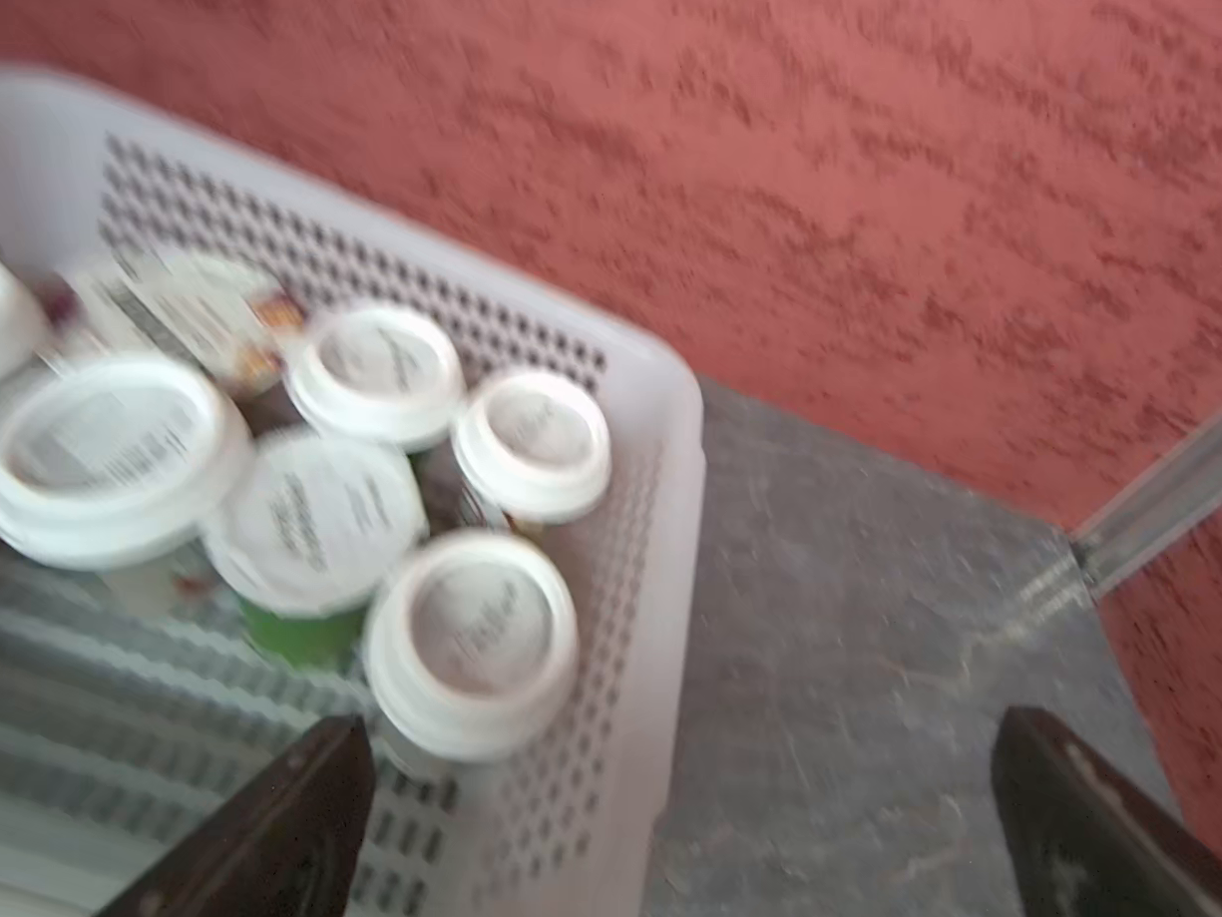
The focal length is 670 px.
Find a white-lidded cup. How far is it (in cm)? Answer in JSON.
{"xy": [469, 647], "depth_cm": 23.3}
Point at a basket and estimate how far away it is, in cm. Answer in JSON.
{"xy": [17, 784], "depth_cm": 22.4}
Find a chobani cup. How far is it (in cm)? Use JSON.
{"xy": [309, 535], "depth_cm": 24.9}
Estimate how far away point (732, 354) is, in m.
0.543
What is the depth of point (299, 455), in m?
0.266
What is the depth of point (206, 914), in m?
0.067
